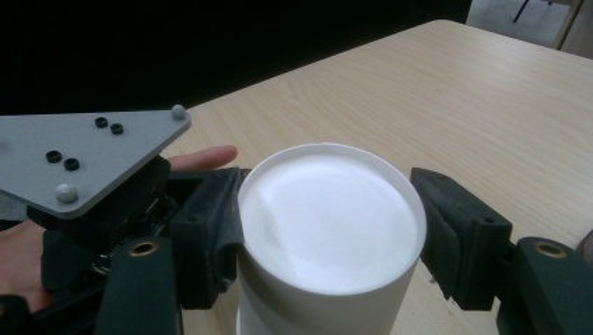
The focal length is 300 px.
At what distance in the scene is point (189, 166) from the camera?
206mm

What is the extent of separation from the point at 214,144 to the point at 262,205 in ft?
0.97

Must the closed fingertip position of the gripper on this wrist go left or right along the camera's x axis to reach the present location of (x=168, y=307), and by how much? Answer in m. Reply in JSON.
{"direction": "left", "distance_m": 0.030}

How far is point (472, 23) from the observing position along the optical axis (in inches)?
82.59

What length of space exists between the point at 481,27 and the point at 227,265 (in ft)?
8.29

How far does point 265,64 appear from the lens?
33.03 inches

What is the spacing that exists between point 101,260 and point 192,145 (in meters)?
0.25

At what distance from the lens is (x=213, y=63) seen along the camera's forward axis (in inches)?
29.78

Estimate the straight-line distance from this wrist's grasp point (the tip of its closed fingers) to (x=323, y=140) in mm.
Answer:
242

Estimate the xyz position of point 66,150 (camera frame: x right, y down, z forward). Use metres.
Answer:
(-0.086, -0.007, 0.113)

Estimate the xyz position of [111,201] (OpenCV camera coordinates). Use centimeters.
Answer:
(-7.6, 1.4, 12.5)

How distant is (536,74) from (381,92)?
200 mm

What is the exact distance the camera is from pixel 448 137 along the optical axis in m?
0.33

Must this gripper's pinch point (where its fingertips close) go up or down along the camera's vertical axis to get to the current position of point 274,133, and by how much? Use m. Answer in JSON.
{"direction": "up", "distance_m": 0.051}

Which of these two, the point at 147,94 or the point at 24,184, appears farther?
the point at 147,94

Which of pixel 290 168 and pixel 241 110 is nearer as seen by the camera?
pixel 290 168

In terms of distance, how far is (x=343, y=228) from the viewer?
0.08 metres

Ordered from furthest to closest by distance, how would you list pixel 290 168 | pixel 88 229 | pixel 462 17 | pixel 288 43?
pixel 462 17 > pixel 288 43 > pixel 88 229 > pixel 290 168

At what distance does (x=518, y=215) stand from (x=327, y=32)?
2.611 ft

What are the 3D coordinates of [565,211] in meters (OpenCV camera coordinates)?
(0.219, 0.035, 0.243)

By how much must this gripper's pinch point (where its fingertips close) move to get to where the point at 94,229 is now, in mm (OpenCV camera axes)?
(-88, 16, 7)

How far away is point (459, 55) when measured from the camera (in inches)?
18.02

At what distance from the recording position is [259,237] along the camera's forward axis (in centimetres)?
8.0

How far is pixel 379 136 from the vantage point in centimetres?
34.3

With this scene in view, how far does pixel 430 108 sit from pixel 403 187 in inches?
12.55

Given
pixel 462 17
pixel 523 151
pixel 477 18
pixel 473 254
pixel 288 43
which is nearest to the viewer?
pixel 473 254

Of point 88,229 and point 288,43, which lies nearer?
point 88,229
